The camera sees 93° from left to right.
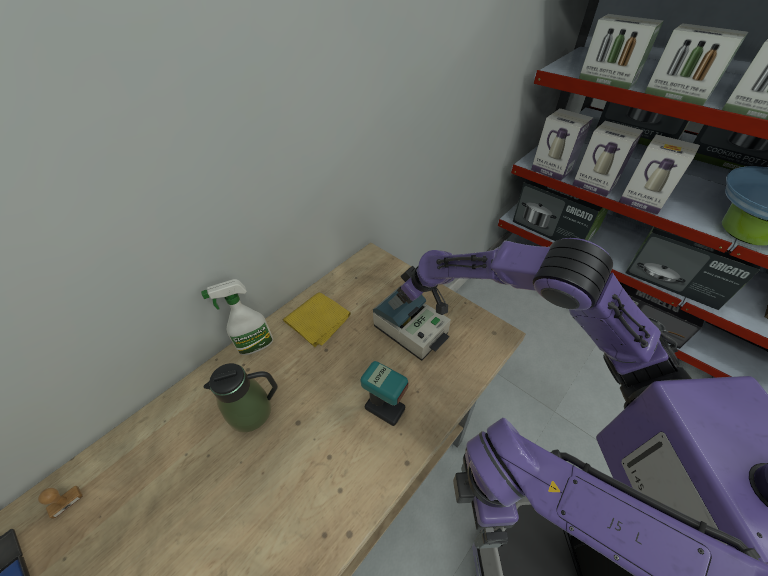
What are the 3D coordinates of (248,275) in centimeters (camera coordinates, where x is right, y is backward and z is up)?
(-38.3, -103.8, 3.5)

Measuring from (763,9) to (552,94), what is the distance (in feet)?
2.71

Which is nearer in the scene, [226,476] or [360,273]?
[226,476]

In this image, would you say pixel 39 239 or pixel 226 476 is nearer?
pixel 39 239

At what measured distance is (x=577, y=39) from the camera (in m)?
1.85

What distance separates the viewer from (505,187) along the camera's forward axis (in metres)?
2.21

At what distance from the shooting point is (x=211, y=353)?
3.536ft

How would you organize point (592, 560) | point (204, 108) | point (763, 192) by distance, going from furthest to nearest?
point (763, 192)
point (592, 560)
point (204, 108)

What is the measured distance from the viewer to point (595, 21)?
69.38 inches

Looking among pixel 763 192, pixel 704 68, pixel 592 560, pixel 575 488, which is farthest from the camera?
pixel 763 192

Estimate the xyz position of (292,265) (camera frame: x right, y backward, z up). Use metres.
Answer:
(-0.288, -1.153, 0.071)

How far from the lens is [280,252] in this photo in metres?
1.09

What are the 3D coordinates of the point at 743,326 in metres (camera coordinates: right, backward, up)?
(1.623, -1.655, -0.174)

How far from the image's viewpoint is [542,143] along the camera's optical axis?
1.81 m

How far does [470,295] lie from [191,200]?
1.89m

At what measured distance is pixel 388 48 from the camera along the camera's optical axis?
101.5 cm

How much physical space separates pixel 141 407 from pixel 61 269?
46.4 cm

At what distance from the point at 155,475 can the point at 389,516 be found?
33.44 inches

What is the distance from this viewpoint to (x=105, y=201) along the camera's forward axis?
2.255 ft

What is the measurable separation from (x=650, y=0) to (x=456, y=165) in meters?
1.10

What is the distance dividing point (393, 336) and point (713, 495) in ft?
2.41

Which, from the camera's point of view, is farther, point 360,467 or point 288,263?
point 288,263

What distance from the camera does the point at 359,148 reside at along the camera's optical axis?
112.1cm
